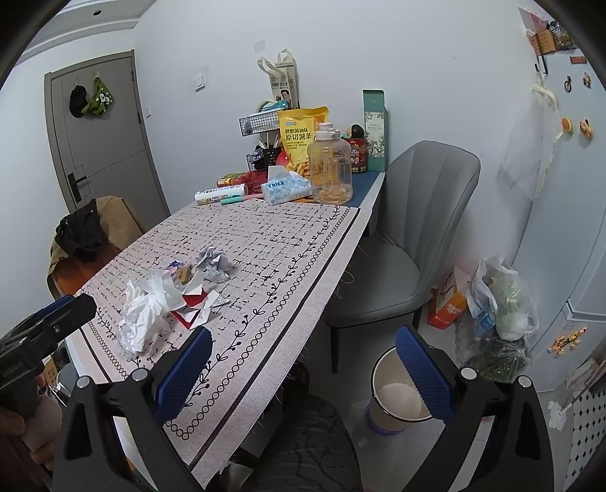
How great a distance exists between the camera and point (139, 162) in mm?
1646

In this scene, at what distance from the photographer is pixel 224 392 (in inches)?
10.11

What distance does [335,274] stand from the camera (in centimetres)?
42.8

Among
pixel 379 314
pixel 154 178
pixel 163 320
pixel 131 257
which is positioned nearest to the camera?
pixel 163 320

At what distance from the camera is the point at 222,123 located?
1.233 metres

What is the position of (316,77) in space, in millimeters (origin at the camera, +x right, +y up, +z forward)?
(62, 856, 849)

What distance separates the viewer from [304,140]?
783 millimetres

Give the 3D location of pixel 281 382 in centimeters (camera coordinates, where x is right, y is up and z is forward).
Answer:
(-2.9, -16.2, 27.2)

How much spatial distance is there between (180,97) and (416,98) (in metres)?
1.527

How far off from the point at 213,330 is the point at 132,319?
0.151 m

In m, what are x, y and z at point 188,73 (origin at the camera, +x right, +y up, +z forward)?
(-0.785, 1.256, 1.054)

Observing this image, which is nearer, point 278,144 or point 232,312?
point 232,312

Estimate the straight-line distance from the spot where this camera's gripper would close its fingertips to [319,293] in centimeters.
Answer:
26.6

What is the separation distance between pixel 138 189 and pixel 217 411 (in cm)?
224.8

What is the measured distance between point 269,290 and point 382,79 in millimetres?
976

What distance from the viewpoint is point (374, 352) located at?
1078 mm

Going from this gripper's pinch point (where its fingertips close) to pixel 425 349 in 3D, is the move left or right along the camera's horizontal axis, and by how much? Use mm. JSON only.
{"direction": "right", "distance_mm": 53}

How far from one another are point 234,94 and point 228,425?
1.478 metres

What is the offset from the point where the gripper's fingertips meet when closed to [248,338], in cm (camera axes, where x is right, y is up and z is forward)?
(-8.4, -8.3, 19.9)

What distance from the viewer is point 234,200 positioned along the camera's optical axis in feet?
2.583

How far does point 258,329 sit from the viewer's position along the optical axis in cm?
34.0

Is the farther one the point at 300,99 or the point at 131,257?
the point at 300,99

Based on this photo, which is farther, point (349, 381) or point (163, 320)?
point (349, 381)

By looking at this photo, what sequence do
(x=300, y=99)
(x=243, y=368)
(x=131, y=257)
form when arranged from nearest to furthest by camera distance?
(x=243, y=368) < (x=131, y=257) < (x=300, y=99)

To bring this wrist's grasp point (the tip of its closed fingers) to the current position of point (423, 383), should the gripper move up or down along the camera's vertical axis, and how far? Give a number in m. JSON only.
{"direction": "down", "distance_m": 0.018}

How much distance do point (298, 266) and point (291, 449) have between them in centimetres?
35.5

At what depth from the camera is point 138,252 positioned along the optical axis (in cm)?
60.4
